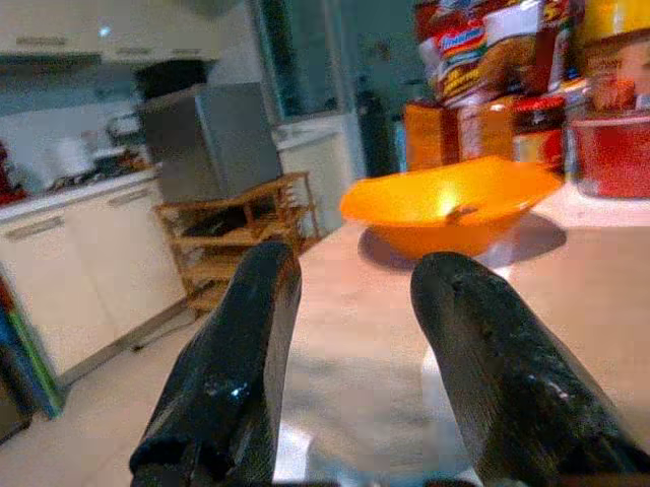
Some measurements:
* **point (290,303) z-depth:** 4 in
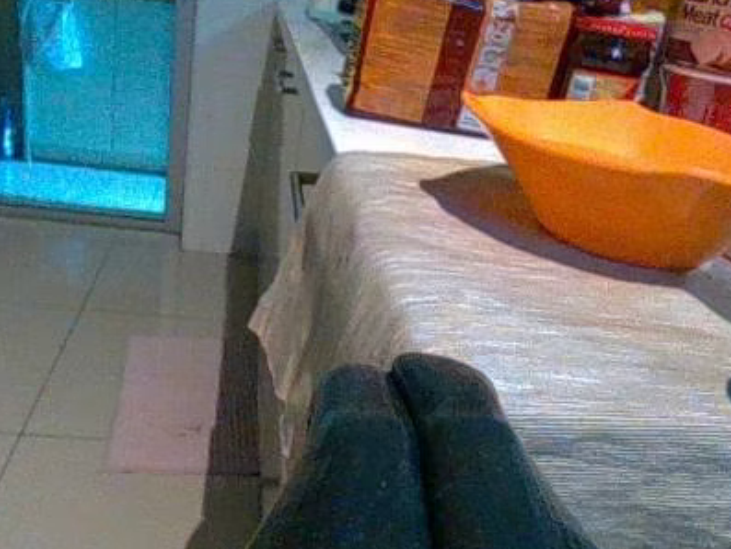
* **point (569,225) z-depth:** 15 in
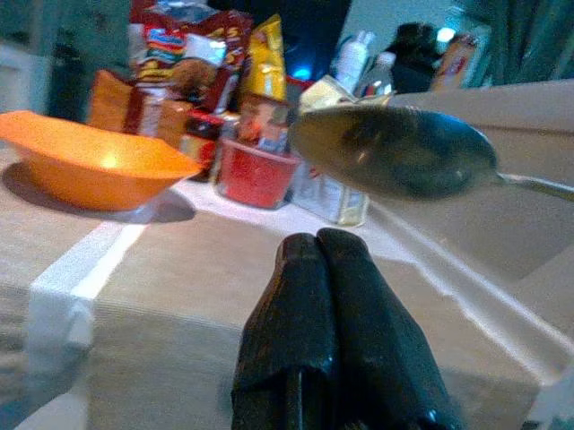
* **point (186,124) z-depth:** 21 in
